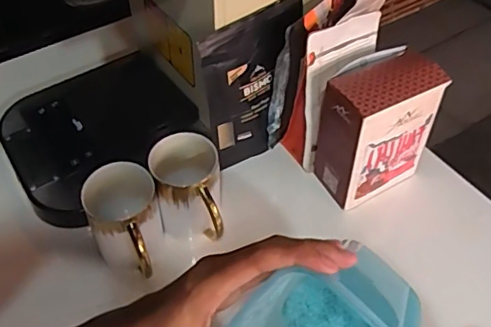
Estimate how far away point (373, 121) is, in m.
0.544
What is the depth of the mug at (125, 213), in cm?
53.6
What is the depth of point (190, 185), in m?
0.527
